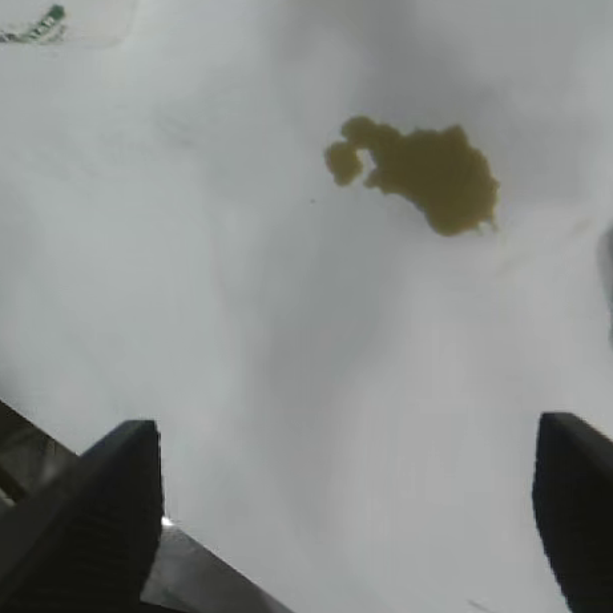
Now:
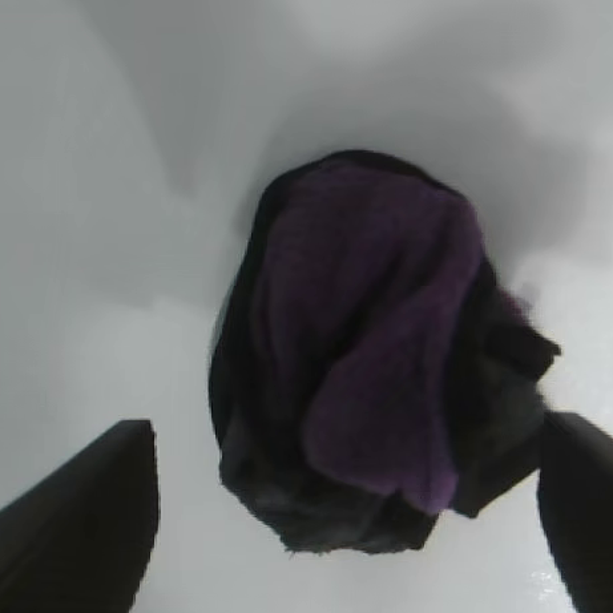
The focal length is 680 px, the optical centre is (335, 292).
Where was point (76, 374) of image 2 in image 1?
[313, 184]
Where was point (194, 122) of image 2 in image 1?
[378, 11]
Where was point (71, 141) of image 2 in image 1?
[313, 39]
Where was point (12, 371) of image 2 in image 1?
[278, 189]
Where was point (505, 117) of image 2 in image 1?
out of view
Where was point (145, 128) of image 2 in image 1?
[352, 21]
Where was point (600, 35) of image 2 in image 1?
out of view
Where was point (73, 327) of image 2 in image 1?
[312, 153]
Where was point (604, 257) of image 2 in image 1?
out of view
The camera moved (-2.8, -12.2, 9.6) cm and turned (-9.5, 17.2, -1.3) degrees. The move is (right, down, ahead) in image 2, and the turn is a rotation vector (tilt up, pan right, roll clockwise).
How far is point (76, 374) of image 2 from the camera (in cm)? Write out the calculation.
Same point in image 1: (313, 184)
Lens distortion: small
With the camera's turn undone = (313, 184) rotated by (9.5, -17.2, 1.3) degrees = (98, 50)
Parallax in y = 50 - 374 = -324 px
Pixels from centre = 50 - 292 = -242 px
Depth = (focal length * move down - pixels from centre * move ahead) / parallax = (680 * (-12.2) - (-242) * 9.6) / (-324) = (-8296 - (-2323.2)) / (-324) = -5972.8 / (-324) = 18.4 cm
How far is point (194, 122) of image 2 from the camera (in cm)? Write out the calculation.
Same point in image 1: (378, 11)
Lens distortion: small
With the camera's turn undone = (378, 11) rotated by (9.5, -17.2, 1.3) degrees = (173, -144)
Parallax in y = -144 - 122 = -266 px
Pixels from centre = -144 - 292 = -436 px
Depth = (focal length * move down - pixels from centre * move ahead) / parallax = (680 * (-12.2) - (-436) * 9.6) / (-266) = (-8296 - (-4185.6)) / (-266) = -4110.4 / (-266) = 15.5 cm
